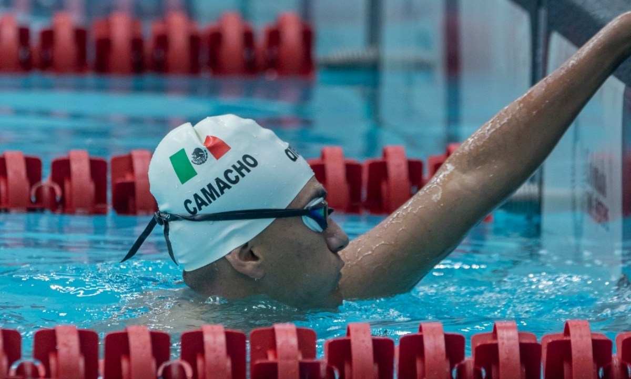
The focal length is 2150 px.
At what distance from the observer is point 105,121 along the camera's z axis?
12.3m

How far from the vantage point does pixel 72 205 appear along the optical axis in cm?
827

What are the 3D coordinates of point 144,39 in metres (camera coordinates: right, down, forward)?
(-1.25, -1.09, 15.66)

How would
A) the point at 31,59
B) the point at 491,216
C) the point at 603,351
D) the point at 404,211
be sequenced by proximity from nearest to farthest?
1. the point at 603,351
2. the point at 404,211
3. the point at 491,216
4. the point at 31,59

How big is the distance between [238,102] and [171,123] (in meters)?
1.34

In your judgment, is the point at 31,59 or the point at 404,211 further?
the point at 31,59

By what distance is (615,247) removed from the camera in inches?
260

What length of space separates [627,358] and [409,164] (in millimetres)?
4117

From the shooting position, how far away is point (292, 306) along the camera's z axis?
501cm

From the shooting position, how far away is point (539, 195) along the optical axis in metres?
8.32

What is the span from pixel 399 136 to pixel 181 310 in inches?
289

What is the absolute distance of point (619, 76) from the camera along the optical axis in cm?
605

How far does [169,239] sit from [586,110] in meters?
2.36

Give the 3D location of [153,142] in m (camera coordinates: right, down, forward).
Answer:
(-0.82, -0.24, 10.93)

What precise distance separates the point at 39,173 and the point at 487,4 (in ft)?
9.45

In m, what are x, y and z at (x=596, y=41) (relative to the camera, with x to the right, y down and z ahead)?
(0.66, -0.35, 5.05)

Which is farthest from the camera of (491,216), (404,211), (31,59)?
(31,59)

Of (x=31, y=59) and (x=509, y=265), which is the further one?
(x=31, y=59)

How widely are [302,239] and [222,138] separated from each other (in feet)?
0.97

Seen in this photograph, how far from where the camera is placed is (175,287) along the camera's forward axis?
19.2 feet

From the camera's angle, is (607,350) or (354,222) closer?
(607,350)

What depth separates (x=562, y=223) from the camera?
306 inches

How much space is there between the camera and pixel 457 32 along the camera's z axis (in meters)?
11.8
